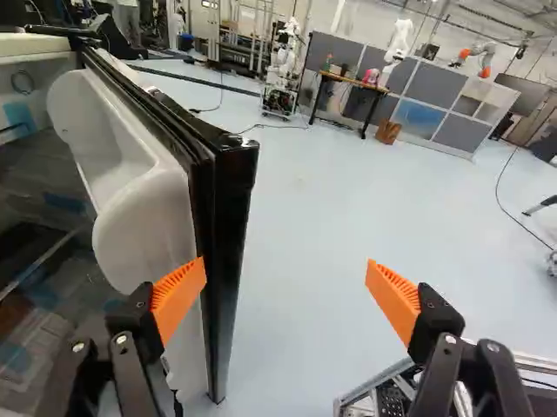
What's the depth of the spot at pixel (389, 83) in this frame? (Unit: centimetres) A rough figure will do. 336 centimetres
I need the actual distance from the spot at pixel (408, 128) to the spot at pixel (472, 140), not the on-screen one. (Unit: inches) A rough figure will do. 45 inches
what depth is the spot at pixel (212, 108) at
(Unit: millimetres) 3046 millimetres
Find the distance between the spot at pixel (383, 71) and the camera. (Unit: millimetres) 2929 millimetres
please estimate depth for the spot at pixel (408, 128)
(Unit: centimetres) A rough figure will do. 371 centimetres
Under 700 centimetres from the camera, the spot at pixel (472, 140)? Yes
